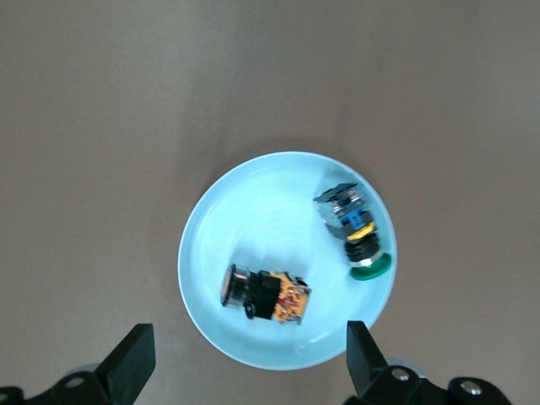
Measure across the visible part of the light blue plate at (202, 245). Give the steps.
Actual size ≈ 18.3 cm
Opposite edges: (204, 337), (368, 183)
Apparent size = √((368 - 204)² + (337 - 183)²) = 225 px
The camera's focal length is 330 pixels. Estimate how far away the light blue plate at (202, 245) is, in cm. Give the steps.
Depth = focal length · actual size / apparent size = 330 · 18.3 / 225 = 26.8 cm
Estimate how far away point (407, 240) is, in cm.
30.6
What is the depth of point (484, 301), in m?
0.33
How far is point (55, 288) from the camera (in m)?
0.26
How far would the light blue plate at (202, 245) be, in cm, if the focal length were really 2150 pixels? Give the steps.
Depth = focal length · actual size / apparent size = 2150 · 18.3 / 225 = 174.9 cm
